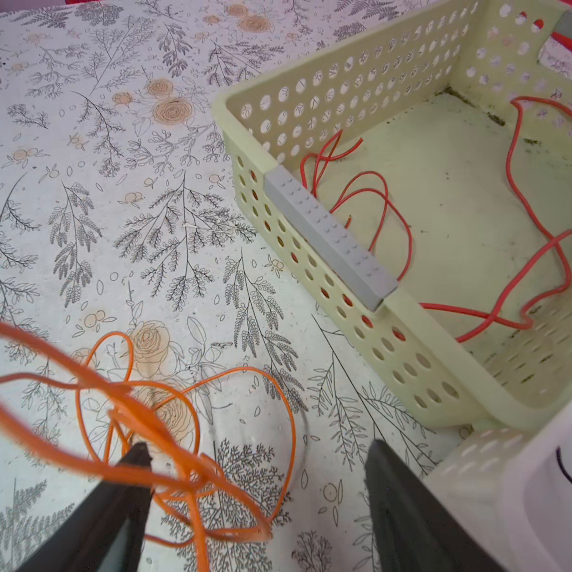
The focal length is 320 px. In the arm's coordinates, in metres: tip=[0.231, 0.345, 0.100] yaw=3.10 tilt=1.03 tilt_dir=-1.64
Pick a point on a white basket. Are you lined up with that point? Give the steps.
White basket: at (500, 485)
Where the gripper would land if lowered vertically: (248, 476)
Error right in the image ≈ 0.073 m
Error up in the image ≈ -0.006 m
Image right, in the arm's axes = (cos(yaw), sin(yaw)) = (cos(3.10), sin(3.10)) = (-0.999, 0.042)
Image up, in the arm's axes = (-sin(yaw), cos(yaw)) = (-0.042, -0.999)
Move = error right * image right + error up * image up = 0.073 * (-0.999, 0.042) + (-0.006) * (-0.042, -0.999) = (-0.073, 0.009) m
Goal = tip + move = (0.231, 0.345) + (-0.073, 0.009) = (0.158, 0.354) m
Length of the move = sqrt((-0.073)^2 + 0.009^2) = 0.074 m
Lined up (within 0.02 m)? 0.074 >= 0.02, so no
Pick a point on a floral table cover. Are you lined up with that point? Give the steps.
Floral table cover: at (68, 223)
Where the gripper would land if lowered vertically: (248, 476)
Error right in the image ≈ -0.140 m
Error up in the image ≈ 0.158 m
Image right, in the arm's axes = (cos(yaw), sin(yaw)) = (cos(3.10), sin(3.10)) = (-0.999, 0.042)
Image up, in the arm's axes = (-sin(yaw), cos(yaw)) = (-0.042, -0.999)
Move = error right * image right + error up * image up = -0.140 * (-0.999, 0.042) + 0.158 * (-0.042, -0.999) = (0.133, -0.164) m
Goal = tip + move = (0.231, 0.345) + (0.133, -0.164) = (0.364, 0.181) m
Length of the move = sqrt(0.133^2 + (-0.164)^2) = 0.211 m
Lined up (within 0.02 m)? 0.211 >= 0.02, so no
